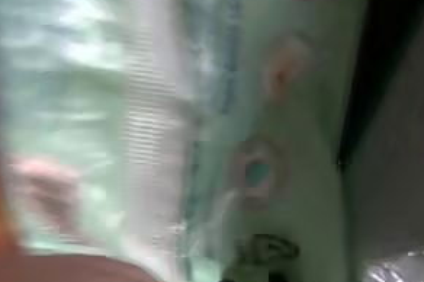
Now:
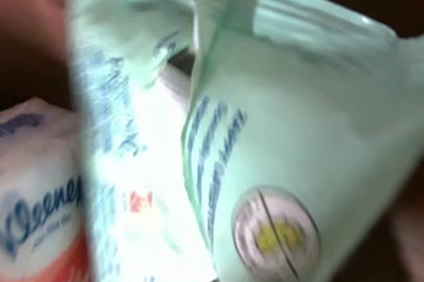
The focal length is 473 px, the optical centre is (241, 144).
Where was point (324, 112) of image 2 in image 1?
out of view
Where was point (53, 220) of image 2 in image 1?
out of view
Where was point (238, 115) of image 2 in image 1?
out of view
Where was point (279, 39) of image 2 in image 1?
out of view
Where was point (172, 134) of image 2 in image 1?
out of view
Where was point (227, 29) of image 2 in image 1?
out of view
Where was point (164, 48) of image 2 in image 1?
out of view
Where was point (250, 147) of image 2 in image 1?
out of view
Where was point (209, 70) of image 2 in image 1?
out of view
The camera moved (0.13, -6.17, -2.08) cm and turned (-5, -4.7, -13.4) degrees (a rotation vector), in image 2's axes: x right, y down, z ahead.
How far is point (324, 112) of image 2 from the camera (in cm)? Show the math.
Match in image 1: out of view, so can't triangulate
Depth by eye: about 8.1 cm
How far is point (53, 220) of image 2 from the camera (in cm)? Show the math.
Match in image 1: out of view, so can't triangulate
Depth by eye: about 10.5 cm
